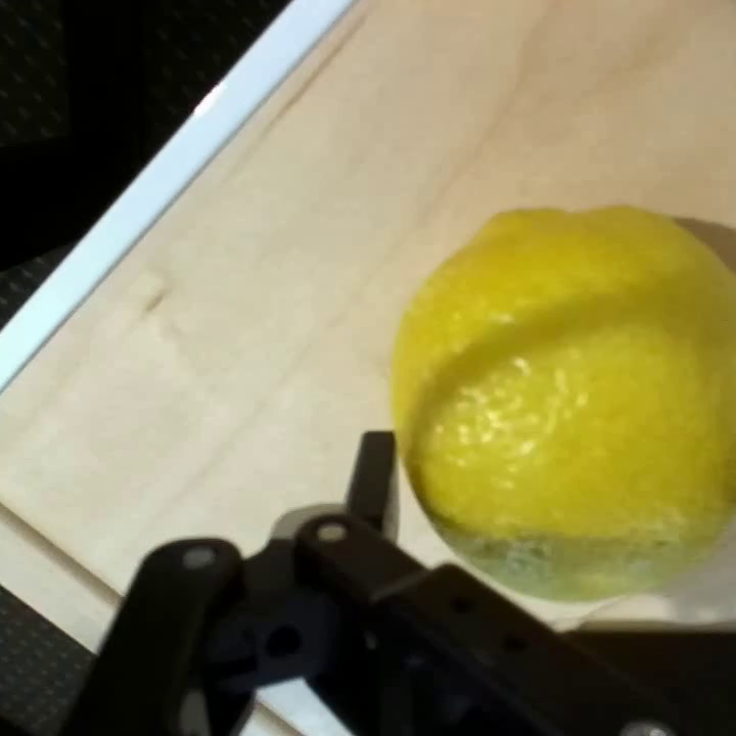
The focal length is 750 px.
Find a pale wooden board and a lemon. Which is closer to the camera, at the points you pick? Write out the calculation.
Pale wooden board: at (177, 422), depth ≈ 17.5 cm
Lemon: at (582, 379), depth ≈ 11.4 cm
Comparison: 11.4 < 17.5
Closer: lemon
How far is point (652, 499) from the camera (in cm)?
11.8
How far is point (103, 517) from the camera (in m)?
0.187
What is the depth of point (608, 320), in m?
0.115
